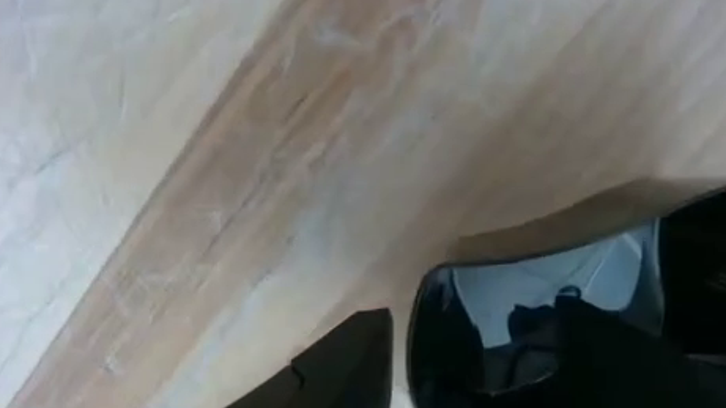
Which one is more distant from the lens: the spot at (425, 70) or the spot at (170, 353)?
The spot at (170, 353)

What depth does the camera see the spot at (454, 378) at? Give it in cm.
11.4 centimeters

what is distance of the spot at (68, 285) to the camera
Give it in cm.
11.2 centimeters

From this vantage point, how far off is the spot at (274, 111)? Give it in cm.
9.9 centimeters

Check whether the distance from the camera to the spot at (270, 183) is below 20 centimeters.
Yes

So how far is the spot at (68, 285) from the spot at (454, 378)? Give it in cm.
8.5 centimeters

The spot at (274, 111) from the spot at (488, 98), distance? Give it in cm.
4.2 centimeters

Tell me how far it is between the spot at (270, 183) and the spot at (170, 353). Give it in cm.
5.0 centimeters

